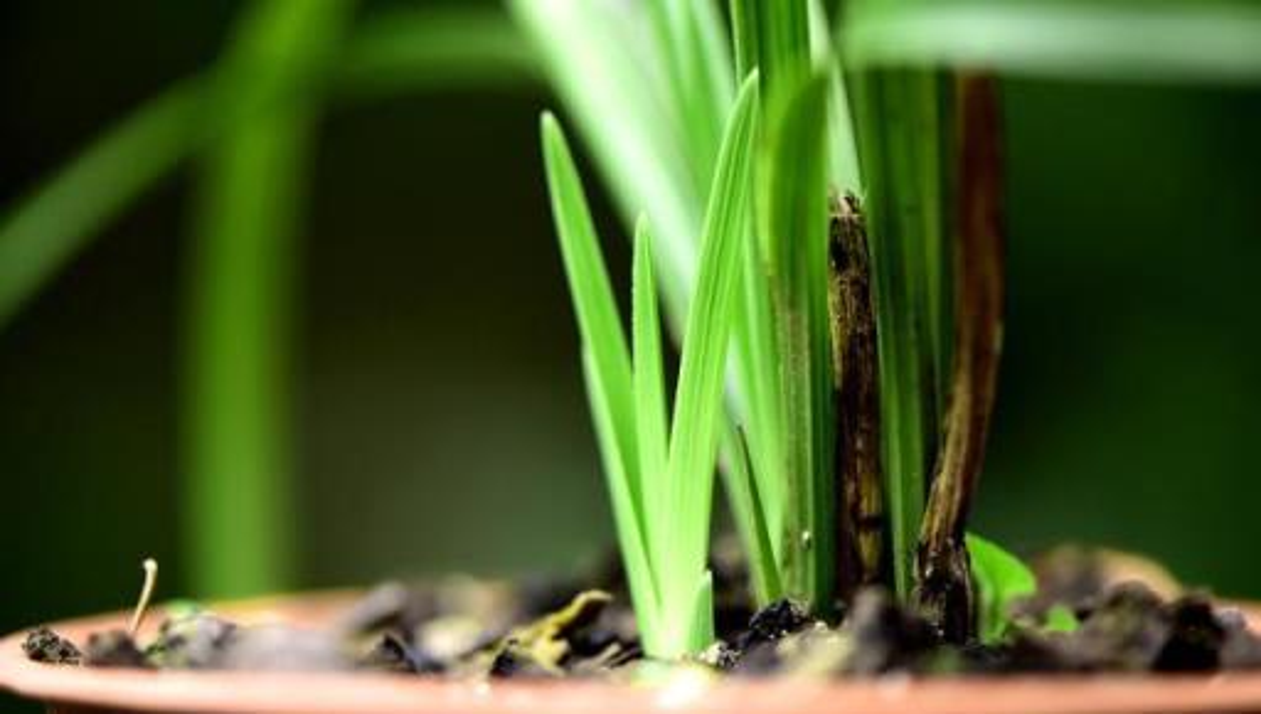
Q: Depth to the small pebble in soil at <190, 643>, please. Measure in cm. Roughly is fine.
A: 34
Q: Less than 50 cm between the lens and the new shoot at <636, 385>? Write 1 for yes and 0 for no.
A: 1
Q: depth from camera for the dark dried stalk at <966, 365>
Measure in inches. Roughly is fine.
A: 14
